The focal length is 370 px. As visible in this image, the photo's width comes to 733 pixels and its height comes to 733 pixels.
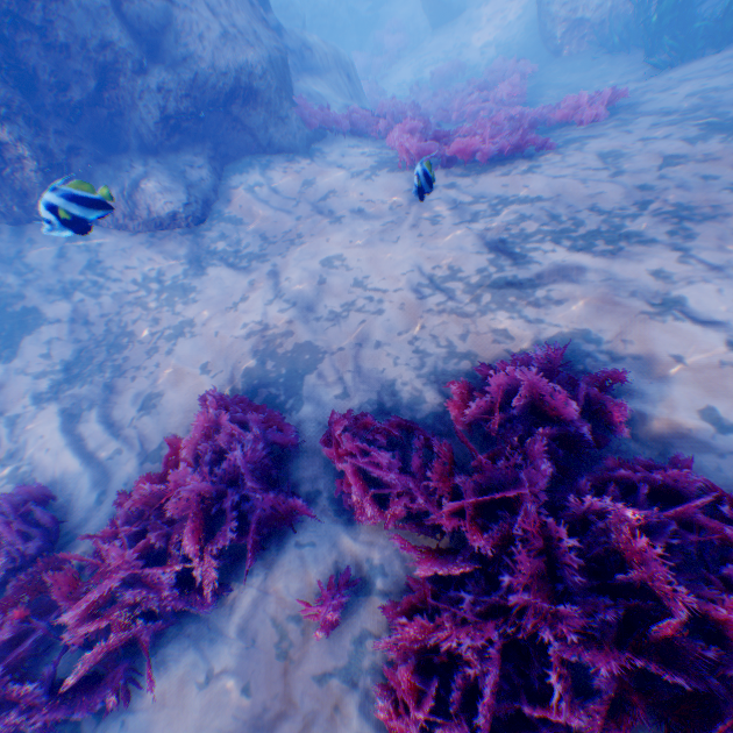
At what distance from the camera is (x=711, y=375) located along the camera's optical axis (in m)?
3.05

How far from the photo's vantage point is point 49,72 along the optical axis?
6.12 meters

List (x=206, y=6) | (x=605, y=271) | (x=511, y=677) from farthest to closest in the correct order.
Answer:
(x=206, y=6)
(x=605, y=271)
(x=511, y=677)

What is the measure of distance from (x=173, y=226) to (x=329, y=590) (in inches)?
286

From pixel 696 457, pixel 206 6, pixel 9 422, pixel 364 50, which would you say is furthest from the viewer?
pixel 364 50

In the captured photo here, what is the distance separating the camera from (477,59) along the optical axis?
15.2 meters

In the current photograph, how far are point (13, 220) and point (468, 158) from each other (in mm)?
8510

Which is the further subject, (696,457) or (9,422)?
(9,422)

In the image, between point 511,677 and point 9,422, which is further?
point 9,422

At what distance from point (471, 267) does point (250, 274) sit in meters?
3.54

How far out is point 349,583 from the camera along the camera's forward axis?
110 inches

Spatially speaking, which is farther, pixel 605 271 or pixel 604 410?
pixel 605 271

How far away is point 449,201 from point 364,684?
5.94m

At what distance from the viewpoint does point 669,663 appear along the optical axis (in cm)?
198

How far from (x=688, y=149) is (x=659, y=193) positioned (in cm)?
130

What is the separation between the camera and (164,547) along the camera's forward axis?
312 cm

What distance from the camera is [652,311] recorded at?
141 inches

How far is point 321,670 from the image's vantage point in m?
2.57

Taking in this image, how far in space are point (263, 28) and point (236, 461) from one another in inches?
366

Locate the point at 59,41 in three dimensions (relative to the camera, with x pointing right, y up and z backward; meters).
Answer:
(-4.93, 5.23, -6.03)

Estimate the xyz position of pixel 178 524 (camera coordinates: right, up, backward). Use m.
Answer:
(-1.62, -1.36, -3.22)

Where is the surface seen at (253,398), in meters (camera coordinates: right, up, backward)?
(-1.33, -0.38, -4.36)

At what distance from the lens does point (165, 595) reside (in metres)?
2.85
